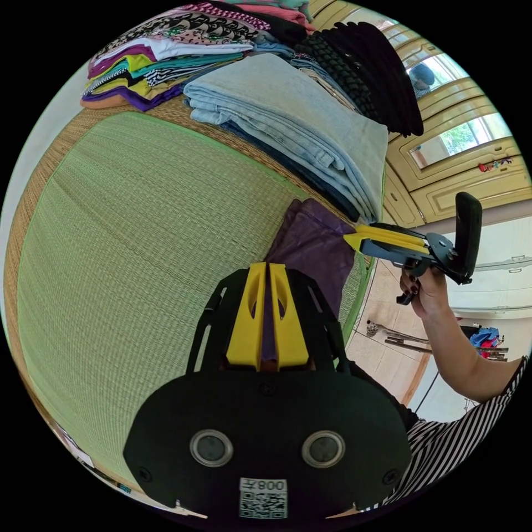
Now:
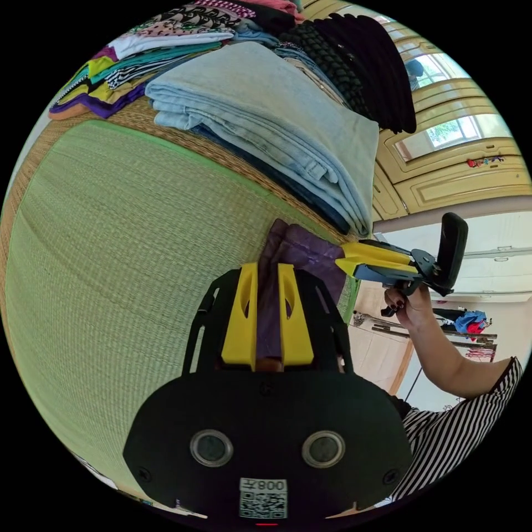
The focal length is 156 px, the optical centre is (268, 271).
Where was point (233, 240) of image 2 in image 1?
[251, 213]
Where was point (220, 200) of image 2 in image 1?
[243, 181]
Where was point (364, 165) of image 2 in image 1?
[373, 162]
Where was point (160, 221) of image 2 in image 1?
[190, 192]
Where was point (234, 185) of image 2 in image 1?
[255, 171]
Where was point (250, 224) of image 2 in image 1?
[267, 201]
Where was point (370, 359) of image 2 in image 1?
[381, 373]
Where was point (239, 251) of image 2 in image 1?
[256, 223]
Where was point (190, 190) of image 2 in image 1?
[218, 171]
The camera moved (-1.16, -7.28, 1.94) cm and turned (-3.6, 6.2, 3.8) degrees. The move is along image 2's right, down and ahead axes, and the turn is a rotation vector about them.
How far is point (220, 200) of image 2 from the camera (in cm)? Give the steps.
Match in image 1: (243, 181)
Lens distortion: too large to triangulate
Estimated depth ≈ 24.1 cm
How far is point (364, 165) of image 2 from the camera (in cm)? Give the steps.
Match in image 1: (373, 162)
Lens distortion: too large to triangulate
Estimated depth ≈ 32.5 cm
